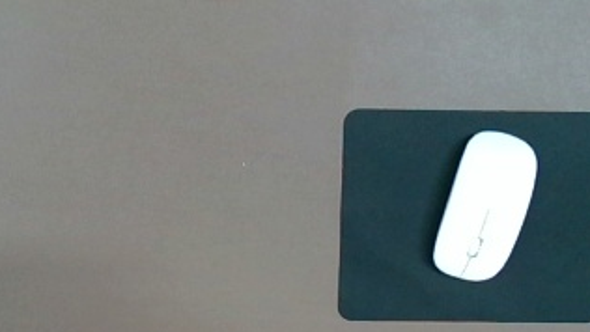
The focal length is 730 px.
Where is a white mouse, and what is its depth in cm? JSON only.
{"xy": [499, 165], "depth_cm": 52.8}
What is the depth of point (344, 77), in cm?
53.9
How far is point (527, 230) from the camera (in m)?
0.558
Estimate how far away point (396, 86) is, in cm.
54.0
